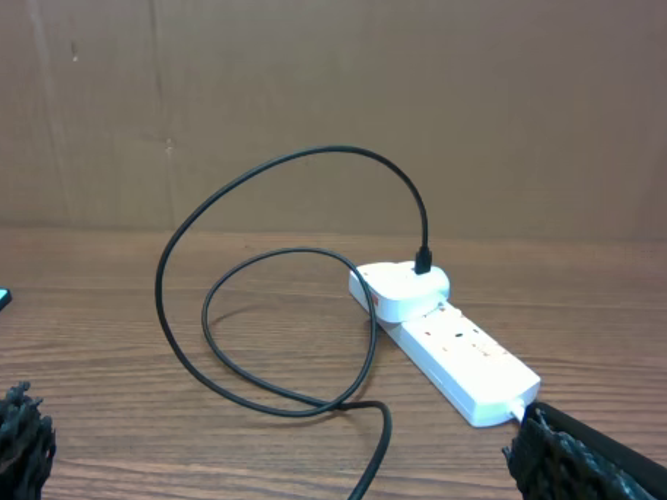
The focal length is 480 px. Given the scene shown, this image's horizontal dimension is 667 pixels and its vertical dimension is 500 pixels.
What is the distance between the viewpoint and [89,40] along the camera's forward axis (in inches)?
20.60

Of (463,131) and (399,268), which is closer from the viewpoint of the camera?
(399,268)

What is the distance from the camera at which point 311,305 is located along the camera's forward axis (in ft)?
1.55

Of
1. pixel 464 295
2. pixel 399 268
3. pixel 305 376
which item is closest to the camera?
pixel 305 376

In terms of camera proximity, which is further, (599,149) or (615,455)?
(599,149)

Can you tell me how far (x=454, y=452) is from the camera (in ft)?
1.04

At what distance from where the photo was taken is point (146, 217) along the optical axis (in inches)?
24.52

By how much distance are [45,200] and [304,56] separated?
0.39 meters

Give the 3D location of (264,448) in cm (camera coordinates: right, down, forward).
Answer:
(-4.6, 13.1, 31.0)

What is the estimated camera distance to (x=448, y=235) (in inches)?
25.49

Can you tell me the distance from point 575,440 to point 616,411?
33.7 cm

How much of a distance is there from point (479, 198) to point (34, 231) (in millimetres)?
593

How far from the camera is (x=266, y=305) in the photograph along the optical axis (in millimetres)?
469

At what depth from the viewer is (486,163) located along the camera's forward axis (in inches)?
23.92

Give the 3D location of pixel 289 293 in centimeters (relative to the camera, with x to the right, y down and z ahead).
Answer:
(-4.7, 4.6, 49.2)

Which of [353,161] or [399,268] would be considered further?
[353,161]

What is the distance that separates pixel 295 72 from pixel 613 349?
427 millimetres

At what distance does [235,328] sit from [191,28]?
0.34 m

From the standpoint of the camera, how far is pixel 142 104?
1.828ft

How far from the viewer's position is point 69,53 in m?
0.53

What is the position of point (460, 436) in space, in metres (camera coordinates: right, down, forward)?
(0.086, 0.128, 0.332)

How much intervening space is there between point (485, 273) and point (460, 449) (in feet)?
0.89

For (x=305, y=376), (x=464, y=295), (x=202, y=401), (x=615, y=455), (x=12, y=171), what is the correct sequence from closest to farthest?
(x=615, y=455), (x=202, y=401), (x=305, y=376), (x=464, y=295), (x=12, y=171)
